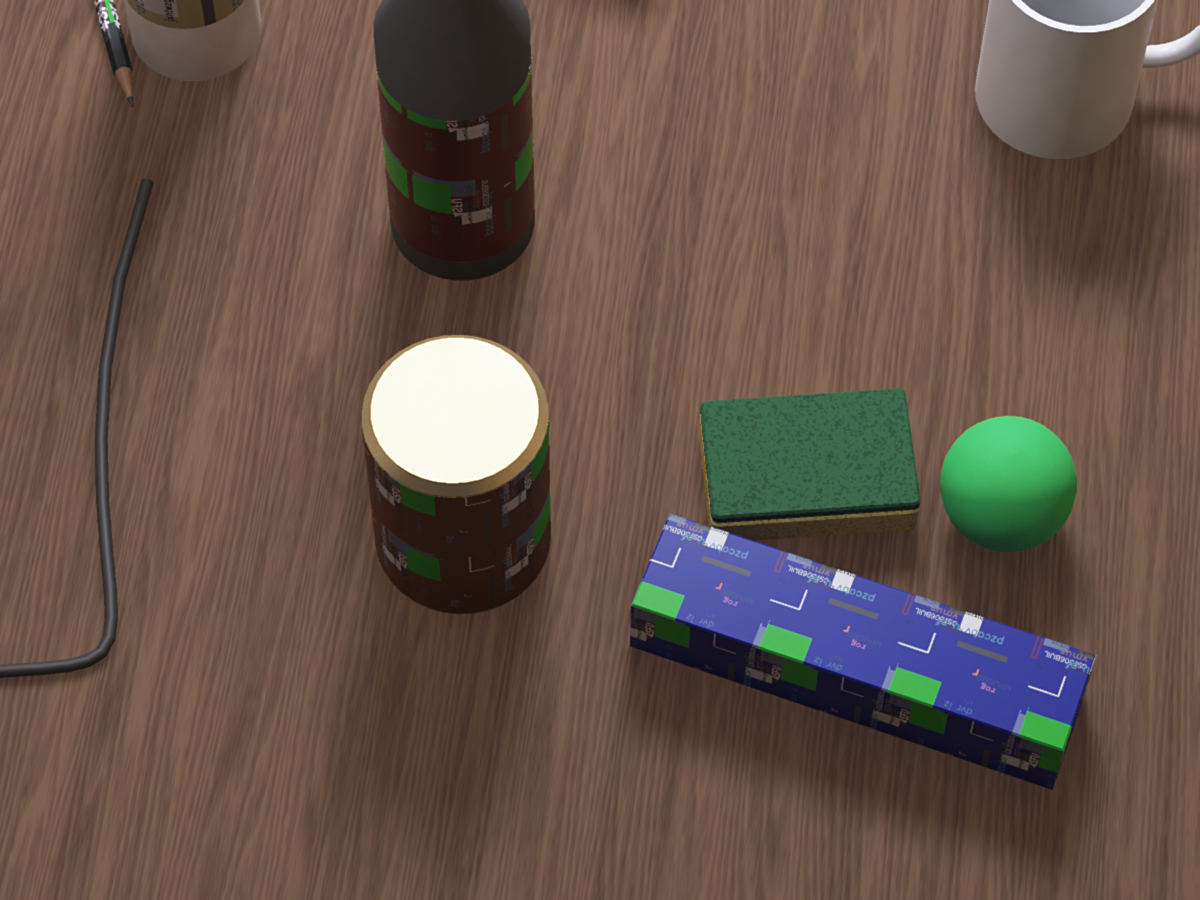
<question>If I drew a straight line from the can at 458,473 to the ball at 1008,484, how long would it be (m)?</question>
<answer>0.23m</answer>
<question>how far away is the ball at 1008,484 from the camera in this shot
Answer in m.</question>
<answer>1.42m</answer>
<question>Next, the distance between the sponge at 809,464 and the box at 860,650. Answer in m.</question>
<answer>0.10m</answer>
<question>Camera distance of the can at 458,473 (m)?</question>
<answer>1.36m</answer>
